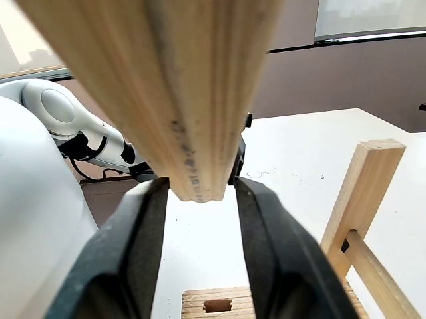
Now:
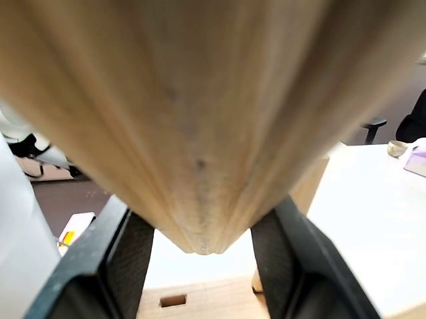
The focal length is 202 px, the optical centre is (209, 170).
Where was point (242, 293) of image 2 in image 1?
hidden
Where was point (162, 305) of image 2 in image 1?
[207, 310]
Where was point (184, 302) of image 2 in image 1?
[229, 309]
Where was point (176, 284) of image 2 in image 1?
[219, 287]
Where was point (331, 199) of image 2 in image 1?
[395, 196]
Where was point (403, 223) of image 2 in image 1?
out of view
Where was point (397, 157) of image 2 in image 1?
out of view
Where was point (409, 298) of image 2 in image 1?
out of view
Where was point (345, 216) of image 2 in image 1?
[414, 217]
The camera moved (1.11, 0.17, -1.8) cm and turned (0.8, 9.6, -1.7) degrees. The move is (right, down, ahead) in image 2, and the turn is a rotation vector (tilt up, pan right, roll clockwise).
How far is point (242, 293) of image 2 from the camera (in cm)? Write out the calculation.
Same point in image 1: hidden, so can't triangulate
Depth: about 29.5 cm
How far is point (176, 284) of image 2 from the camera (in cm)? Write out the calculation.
Same point in image 1: (219, 287)
Lens distortion: small
Corrected for the turn = (219, 287) rotated by (-0.8, -9.6, 1.7) degrees = (181, 291)
Shift in y = 291 - 284 = 7 px, too small to triangulate
Depth: about 32.7 cm
